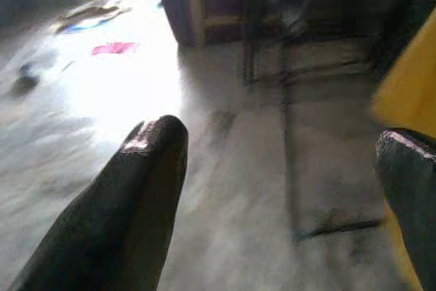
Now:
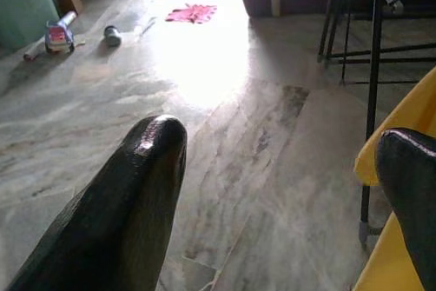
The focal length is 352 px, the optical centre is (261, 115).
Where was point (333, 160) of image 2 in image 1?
[262, 176]
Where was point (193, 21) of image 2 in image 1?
[118, 54]
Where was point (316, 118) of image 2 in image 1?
[244, 139]
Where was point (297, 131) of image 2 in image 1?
[226, 153]
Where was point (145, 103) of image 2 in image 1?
[67, 141]
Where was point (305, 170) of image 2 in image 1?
[236, 189]
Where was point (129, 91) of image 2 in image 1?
[50, 130]
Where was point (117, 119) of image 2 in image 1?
[36, 160]
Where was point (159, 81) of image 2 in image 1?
[83, 117]
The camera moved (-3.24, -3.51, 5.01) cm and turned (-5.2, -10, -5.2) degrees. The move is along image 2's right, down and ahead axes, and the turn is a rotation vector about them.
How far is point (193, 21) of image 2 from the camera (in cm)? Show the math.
Same point in image 1: (118, 54)
Lens distortion: small
Without the rotation = (118, 54) rotated by (5.2, 10, 5.2) degrees = (190, 15)
Disparity in y = 15 − 21 = -6 px, too small to triangulate
Estimated depth ≈ 180.7 cm
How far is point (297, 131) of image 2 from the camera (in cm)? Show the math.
Same point in image 1: (226, 153)
Lens distortion: small
Without the rotation = (226, 153) rotated by (5.2, 10, 5.2) degrees = (286, 120)
Disparity in x = 286 − 297 = -11 px
Pixels from centre = 286 − 261 = 25 px
Depth = (focal length × move right − pixels from centre × move ahead) / disparity = (352 × (-3.24) − 25 × 5.01) / (-11) = (-1140.48 − 125.25) / (-11) = -1265.73 / (-11) = 115.1 cm
